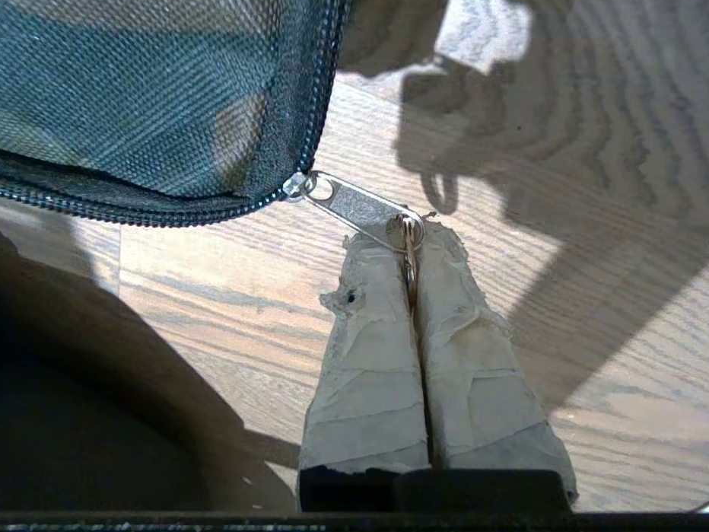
How far is pixel (271, 467) from me, looking through this camera? Answer in a sentence. Answer: The z-distance from the camera to pixel (271, 467) is 21.2 inches.
Tell me if pixel (31, 283) is farther away than pixel (698, 183). True or false? Answer: True.
For this image, is pixel (252, 224) less than 5.5 inches away from the camera? True or false? Answer: False.
Is pixel (195, 351) more in the foreground than pixel (643, 269)? True or false? Answer: False.
Say the depth of pixel (694, 118). Answer in a sentence. Answer: From the viewpoint of this photo, pixel (694, 118) is 9.9 inches away.
How much is the distance from pixel (271, 467) to pixel (694, 118)? Answer in a sentence. Answer: The estimated distance from pixel (694, 118) to pixel (271, 467) is 19.4 inches.
